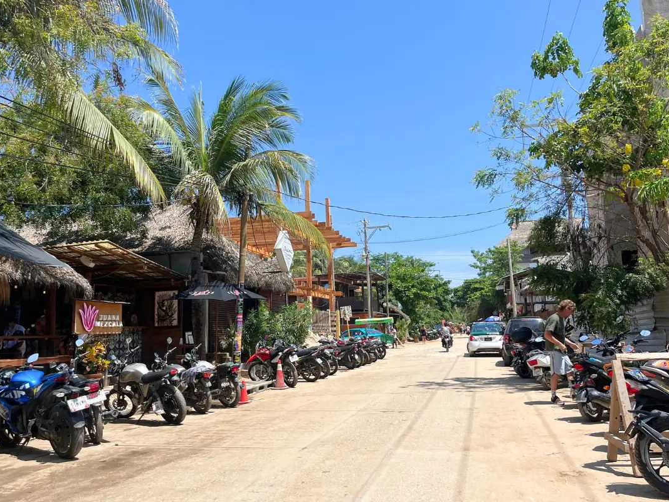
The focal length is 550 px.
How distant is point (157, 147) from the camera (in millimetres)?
15676

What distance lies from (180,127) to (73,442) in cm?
1080

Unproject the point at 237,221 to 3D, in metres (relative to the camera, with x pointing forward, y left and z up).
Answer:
(20.81, 3.65, 1.10)

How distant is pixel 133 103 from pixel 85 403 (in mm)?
10327

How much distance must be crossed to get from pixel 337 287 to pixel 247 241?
2418 cm

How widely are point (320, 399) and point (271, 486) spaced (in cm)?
672

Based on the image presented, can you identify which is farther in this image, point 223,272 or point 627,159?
point 223,272

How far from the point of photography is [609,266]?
14351 mm

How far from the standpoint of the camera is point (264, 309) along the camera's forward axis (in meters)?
18.8

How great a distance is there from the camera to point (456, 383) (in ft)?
46.1

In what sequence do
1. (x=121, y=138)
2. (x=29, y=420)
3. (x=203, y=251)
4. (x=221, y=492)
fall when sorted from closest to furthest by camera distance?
(x=221, y=492), (x=29, y=420), (x=121, y=138), (x=203, y=251)

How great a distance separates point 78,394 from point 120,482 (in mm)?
1715

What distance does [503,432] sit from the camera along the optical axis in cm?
777

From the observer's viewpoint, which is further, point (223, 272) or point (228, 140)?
point (223, 272)

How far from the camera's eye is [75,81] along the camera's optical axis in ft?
32.6

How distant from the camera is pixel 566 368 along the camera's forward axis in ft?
32.6

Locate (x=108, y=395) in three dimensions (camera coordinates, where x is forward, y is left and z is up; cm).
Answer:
(984, 405, -259)

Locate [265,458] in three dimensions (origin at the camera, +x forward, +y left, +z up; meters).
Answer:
(6.57, 0.82, -2.47)

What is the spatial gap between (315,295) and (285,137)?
475 inches

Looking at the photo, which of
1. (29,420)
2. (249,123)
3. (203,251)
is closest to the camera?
(29,420)

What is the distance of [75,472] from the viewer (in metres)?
6.28

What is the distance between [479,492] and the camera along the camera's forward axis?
4965 mm

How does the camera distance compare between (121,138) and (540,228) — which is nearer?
(121,138)
